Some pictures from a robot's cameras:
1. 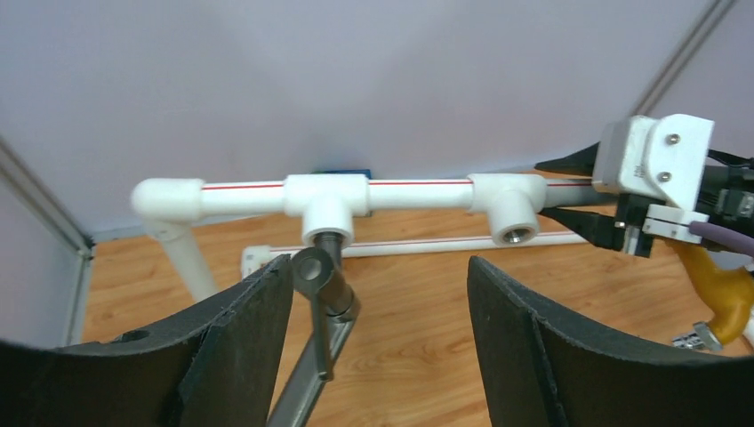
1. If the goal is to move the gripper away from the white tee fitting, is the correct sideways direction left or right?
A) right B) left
B)
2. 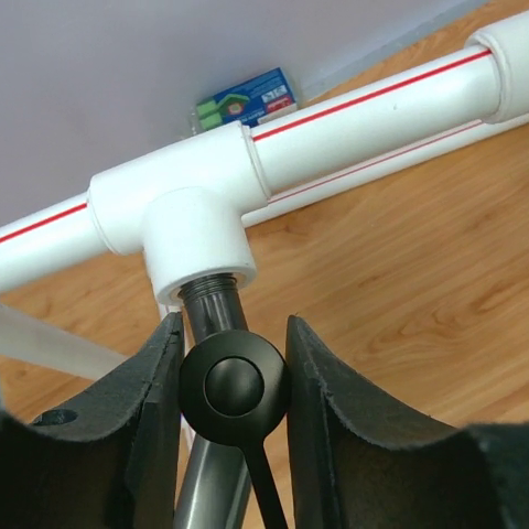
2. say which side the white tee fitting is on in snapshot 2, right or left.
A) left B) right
A)
